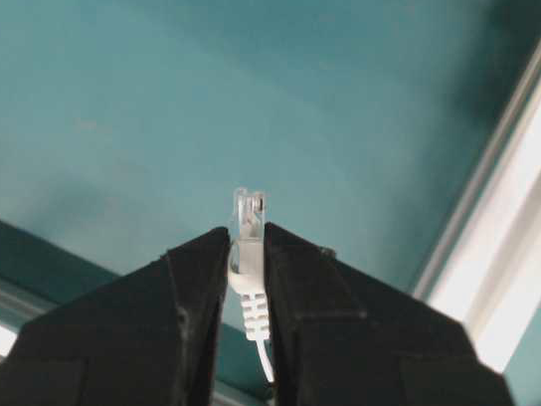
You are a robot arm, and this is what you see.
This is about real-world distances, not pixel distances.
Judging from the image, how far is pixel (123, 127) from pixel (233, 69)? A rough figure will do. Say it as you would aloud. four centimetres
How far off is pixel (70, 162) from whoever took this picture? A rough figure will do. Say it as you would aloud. twenty-four centimetres
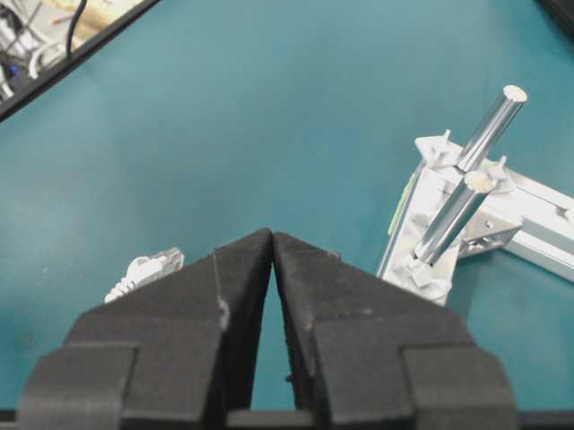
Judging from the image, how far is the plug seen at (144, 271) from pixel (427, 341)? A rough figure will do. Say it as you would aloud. nineteen centimetres
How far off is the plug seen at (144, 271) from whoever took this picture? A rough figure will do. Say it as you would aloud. twenty-five centimetres
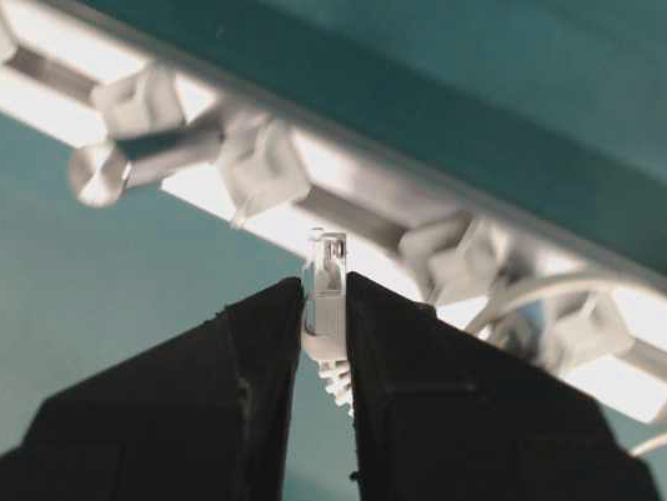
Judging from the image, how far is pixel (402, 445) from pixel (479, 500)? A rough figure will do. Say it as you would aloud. one centimetre
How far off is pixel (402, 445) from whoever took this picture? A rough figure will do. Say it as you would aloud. eight centimetres
